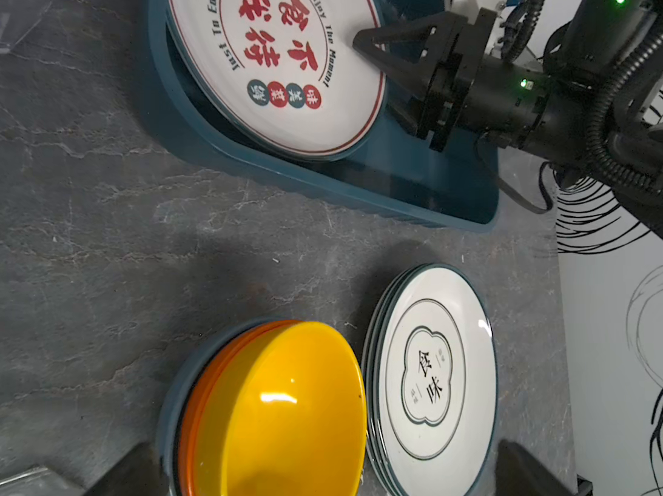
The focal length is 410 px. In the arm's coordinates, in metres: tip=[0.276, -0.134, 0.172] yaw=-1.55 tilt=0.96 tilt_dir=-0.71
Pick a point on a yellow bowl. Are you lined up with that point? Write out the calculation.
Yellow bowl: at (279, 457)
Where the gripper would land if it went straight down: (102, 379)
Offset right in the image ≈ 0.092 m
Offset up in the image ≈ -0.048 m
Image right, in the arm's axes = (cos(yaw), sin(yaw)) = (cos(-1.55), sin(-1.55)) = (0.021, -1.000)
Image up, in the arm's axes = (-sin(yaw), cos(yaw)) = (1.000, 0.021)
Move = offset right × image right + offset up × image up = 0.092 × (0.021, -1.000) + (-0.048) × (1.000, 0.021) = (-0.046, -0.093) m
Goal = tip + move = (0.276, -0.134) + (-0.046, -0.093) = (0.230, -0.227) m
Distance to move = √((-0.046)² + (-0.093)²) = 0.104 m
Lined up (within 0.02 m)? 0.104 ≥ 0.02, so no
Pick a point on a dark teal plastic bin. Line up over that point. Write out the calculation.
Dark teal plastic bin: at (396, 180)
Where the gripper would land if it went straight down: (102, 379)
Offset right in the image ≈ 0.252 m
Offset up in the image ≈ 0.153 m
Image right, in the arm's axes = (cos(yaw), sin(yaw)) = (cos(-1.55), sin(-1.55)) = (0.021, -1.000)
Image up, in the arm's axes = (-sin(yaw), cos(yaw)) = (1.000, 0.021)
Move = offset right × image right + offset up × image up = 0.252 × (0.021, -1.000) + 0.153 × (1.000, 0.021) = (0.158, -0.249) m
Goal = tip + move = (0.276, -0.134) + (0.158, -0.249) = (0.434, -0.383) m
Distance to move = √(0.158² + (-0.249)²) = 0.295 m
Lined up already (within 0.02 m)? 0.295 ≥ 0.02, so no
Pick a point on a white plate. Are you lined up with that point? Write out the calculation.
White plate: at (437, 435)
Where the gripper would land if it went straight down: (102, 379)
Offset right in the image ≈ 0.287 m
Offset up in the image ≈ -0.076 m
Image right, in the arm's axes = (cos(yaw), sin(yaw)) = (cos(-1.55), sin(-1.55)) = (0.021, -1.000)
Image up, in the arm's axes = (-sin(yaw), cos(yaw)) = (1.000, 0.021)
Move = offset right × image right + offset up × image up = 0.287 × (0.021, -1.000) + (-0.076) × (1.000, 0.021) = (-0.070, -0.289) m
Goal = tip + move = (0.276, -0.134) + (-0.070, -0.289) = (0.206, -0.423) m
Distance to move = √((-0.070)² + (-0.289)²) = 0.297 m
Lined up (within 0.02 m)? 0.297 ≥ 0.02, so no
